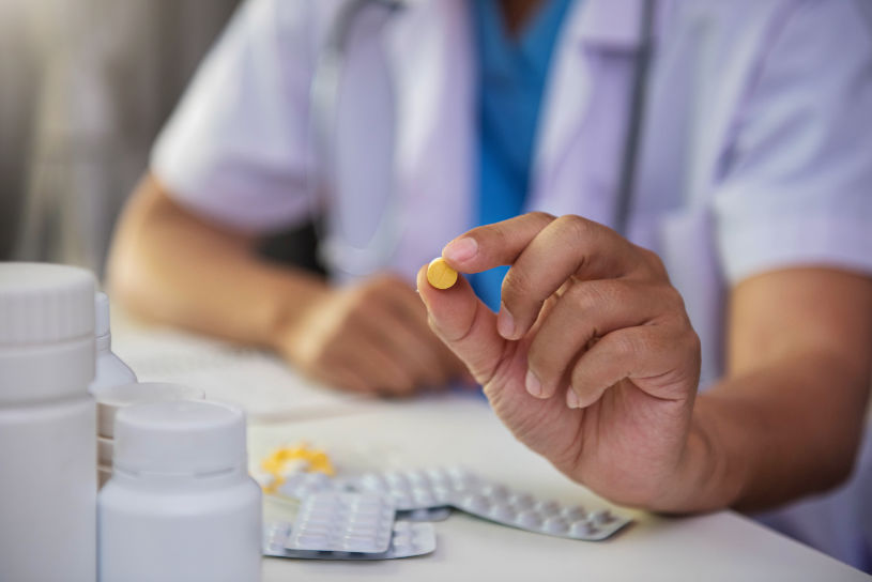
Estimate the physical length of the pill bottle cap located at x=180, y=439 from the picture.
roughly 3.9 cm
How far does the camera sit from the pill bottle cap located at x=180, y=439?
roughly 41.0 cm
